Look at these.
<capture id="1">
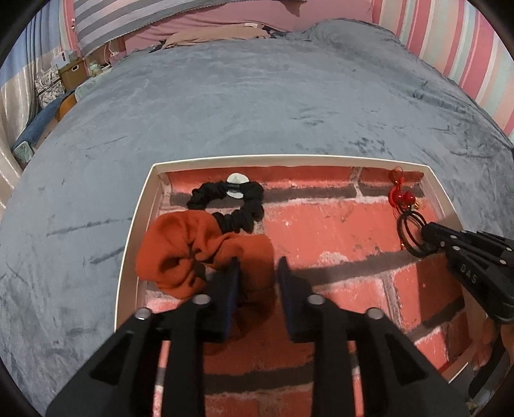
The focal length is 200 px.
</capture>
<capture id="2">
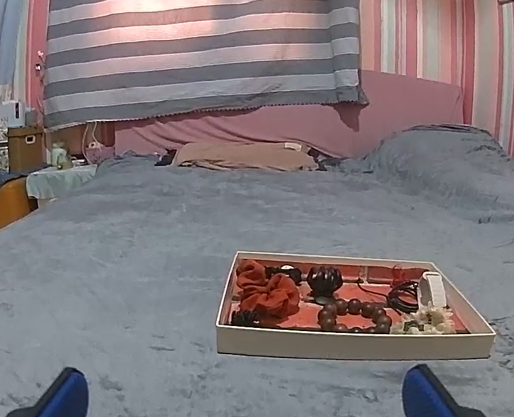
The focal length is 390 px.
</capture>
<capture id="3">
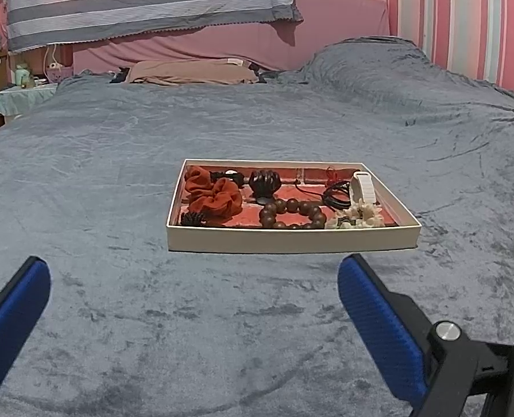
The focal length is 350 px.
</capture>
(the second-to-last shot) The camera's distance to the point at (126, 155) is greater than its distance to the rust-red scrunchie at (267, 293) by 1.416 metres.
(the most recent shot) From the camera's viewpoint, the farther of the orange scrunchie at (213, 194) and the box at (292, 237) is the orange scrunchie.
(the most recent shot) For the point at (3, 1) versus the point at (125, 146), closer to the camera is the point at (125, 146).
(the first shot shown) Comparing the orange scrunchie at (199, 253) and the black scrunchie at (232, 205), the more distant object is the black scrunchie.
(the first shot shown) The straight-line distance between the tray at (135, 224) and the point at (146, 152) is 0.140 metres.
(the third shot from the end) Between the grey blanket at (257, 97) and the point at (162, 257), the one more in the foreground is the point at (162, 257).
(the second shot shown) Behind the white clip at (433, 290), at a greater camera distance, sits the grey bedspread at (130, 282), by 0.098 metres.
